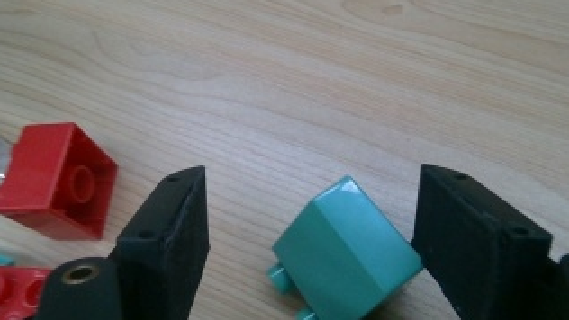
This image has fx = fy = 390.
To grasp the teal brick at (x=346, y=257), what opening width is needed? (Unit: metres) Digits only.
0.033

Does the red brick at (x=56, y=180) measure wider than 0.07 m across? Answer yes or no.
no

